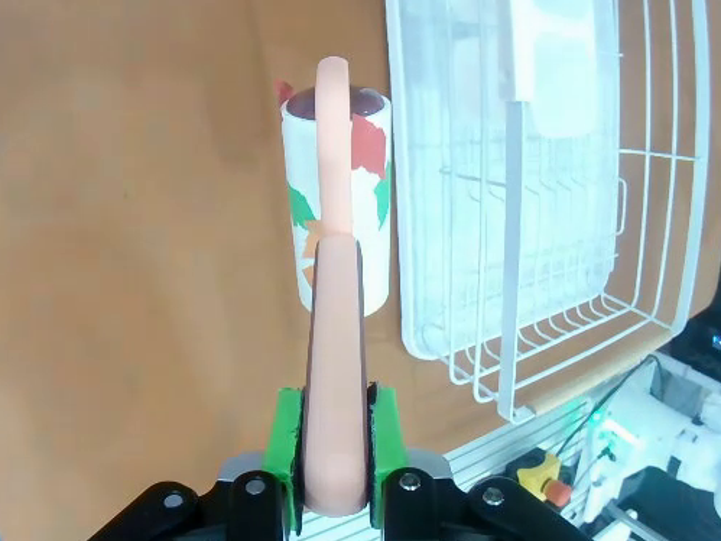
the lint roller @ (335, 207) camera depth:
17.2 cm
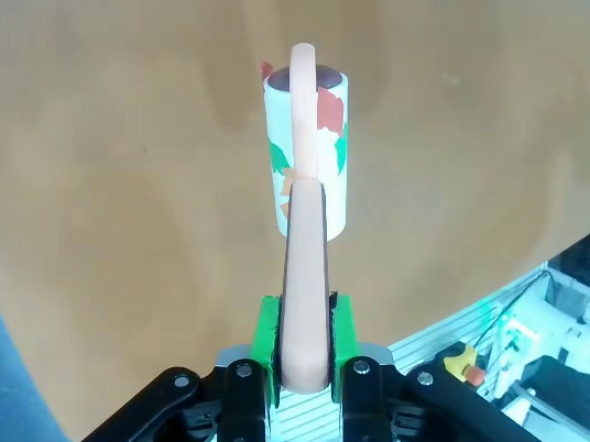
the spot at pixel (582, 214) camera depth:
77.7 cm
